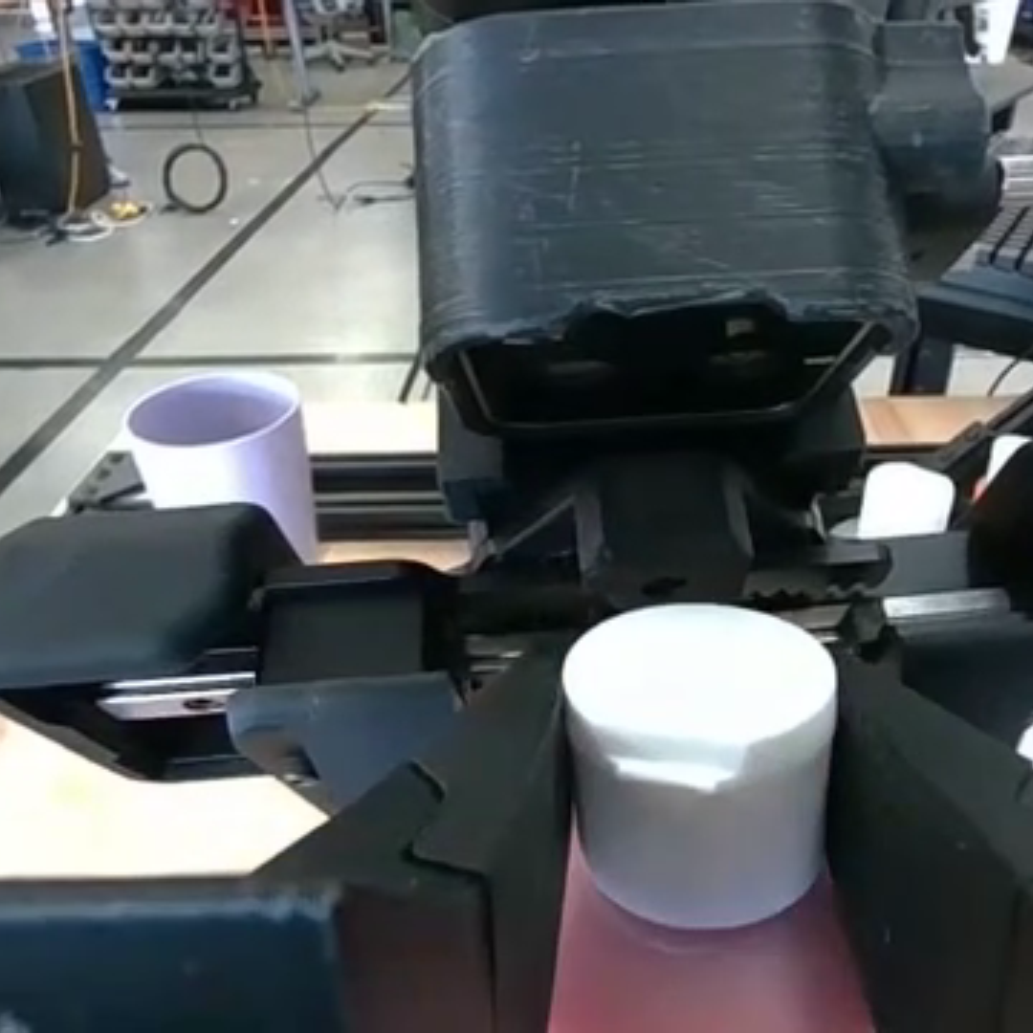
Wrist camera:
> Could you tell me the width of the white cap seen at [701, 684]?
roughly 2.4 centimetres
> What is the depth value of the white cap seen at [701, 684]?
roughly 9.0 centimetres
